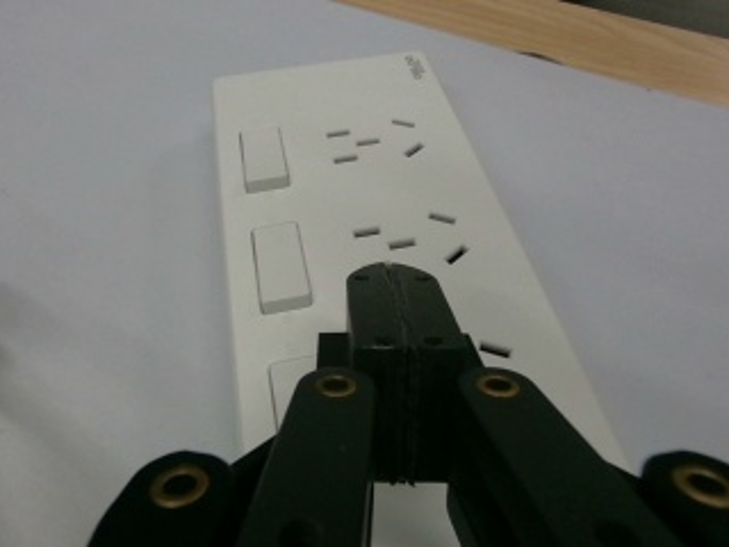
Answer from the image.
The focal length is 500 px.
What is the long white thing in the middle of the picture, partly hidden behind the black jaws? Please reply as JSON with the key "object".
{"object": "power strip"}
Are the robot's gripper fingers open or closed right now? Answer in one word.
Closed
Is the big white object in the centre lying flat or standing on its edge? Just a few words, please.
Lying flat
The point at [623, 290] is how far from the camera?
about 16.6 centimeters
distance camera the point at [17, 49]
about 23.8 centimeters
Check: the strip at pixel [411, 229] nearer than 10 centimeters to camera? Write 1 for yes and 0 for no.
0
